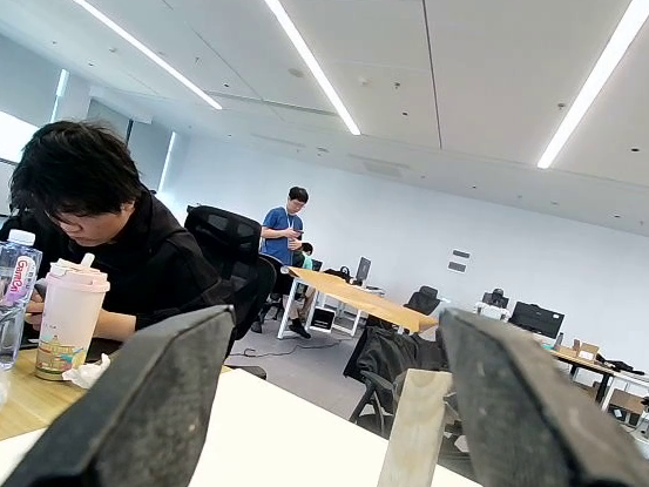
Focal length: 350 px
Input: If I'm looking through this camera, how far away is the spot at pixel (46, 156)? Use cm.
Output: The spot at pixel (46, 156) sits about 71.2 cm away.
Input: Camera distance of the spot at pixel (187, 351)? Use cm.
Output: Looks like 7.1 cm.
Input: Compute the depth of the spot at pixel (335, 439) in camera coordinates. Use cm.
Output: That's 60.3 cm.
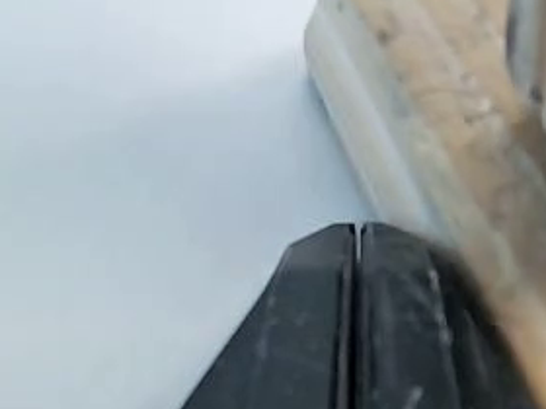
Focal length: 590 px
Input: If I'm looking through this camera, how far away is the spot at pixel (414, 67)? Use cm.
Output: The spot at pixel (414, 67) sits about 9.0 cm away.
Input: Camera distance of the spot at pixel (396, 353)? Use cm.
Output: Looks like 6.4 cm.
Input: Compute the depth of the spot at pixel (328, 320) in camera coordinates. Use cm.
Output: That's 7.0 cm.
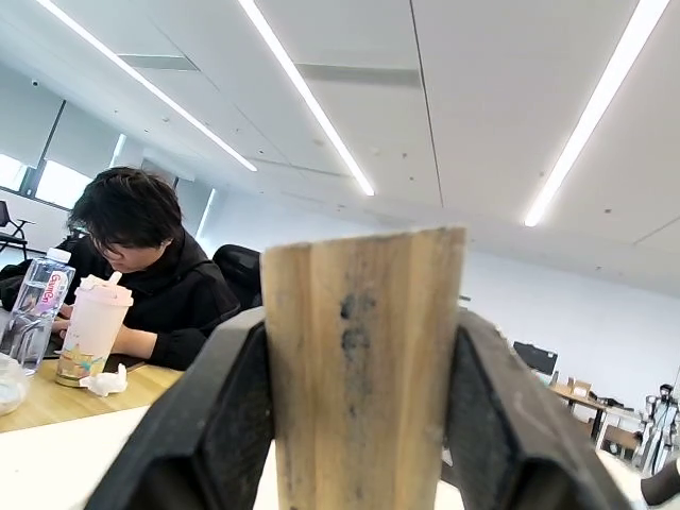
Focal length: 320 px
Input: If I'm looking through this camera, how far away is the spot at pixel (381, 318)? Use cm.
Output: The spot at pixel (381, 318) sits about 6.8 cm away.
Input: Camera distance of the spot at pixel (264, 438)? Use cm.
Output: Looks like 7.4 cm.
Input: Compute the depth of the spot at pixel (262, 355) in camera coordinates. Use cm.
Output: That's 7.5 cm.
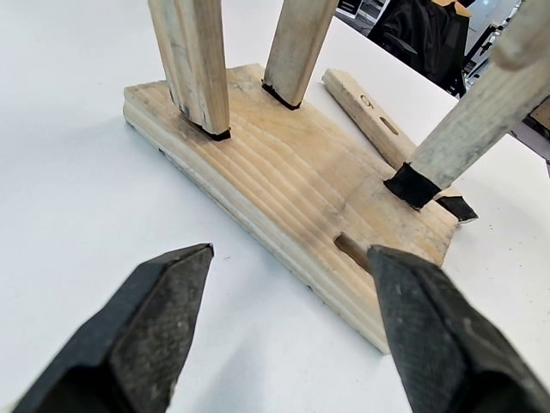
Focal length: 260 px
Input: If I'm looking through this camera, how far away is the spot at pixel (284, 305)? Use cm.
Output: The spot at pixel (284, 305) sits about 15.4 cm away.
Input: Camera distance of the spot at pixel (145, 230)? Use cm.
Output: Looks like 15.1 cm.
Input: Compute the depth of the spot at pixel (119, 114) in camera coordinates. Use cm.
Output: That's 19.5 cm.
